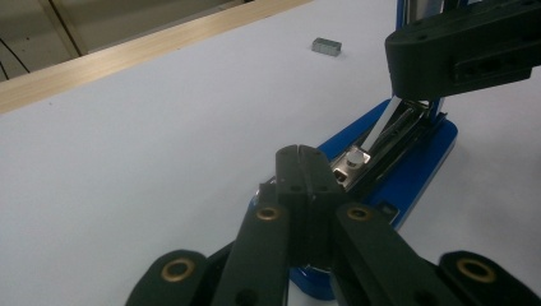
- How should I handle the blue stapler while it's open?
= Keep your fingers clear of its hinged parts so they don't get pinched if it closes.
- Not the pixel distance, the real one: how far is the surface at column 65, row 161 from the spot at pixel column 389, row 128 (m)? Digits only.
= 0.180
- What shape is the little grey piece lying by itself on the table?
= It is a small rectangular block.
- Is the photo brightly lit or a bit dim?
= A bit dim
